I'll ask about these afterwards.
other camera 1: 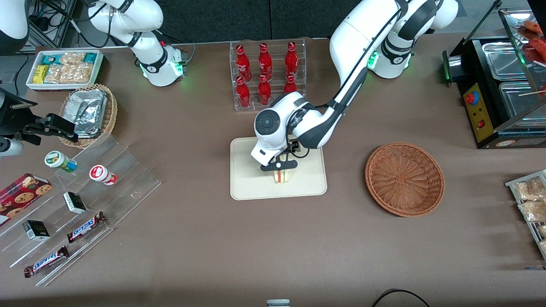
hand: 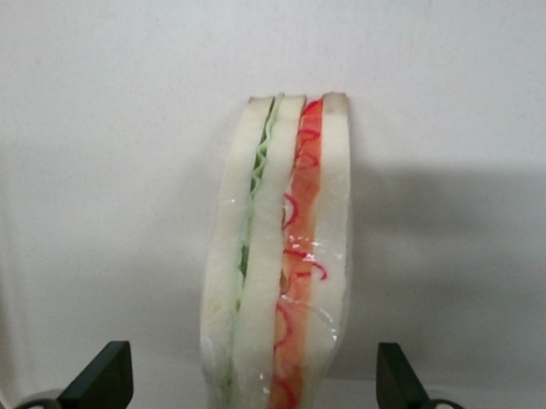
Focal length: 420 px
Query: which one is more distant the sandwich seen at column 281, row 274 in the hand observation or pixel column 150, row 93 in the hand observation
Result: It would be pixel column 150, row 93 in the hand observation.
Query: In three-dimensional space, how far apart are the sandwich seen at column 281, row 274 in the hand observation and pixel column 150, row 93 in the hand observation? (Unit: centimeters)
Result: approx 12.0 centimeters
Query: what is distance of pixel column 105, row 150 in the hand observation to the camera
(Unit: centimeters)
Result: About 21.6 centimeters.
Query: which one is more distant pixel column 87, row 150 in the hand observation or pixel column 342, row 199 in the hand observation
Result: Probably pixel column 87, row 150 in the hand observation.
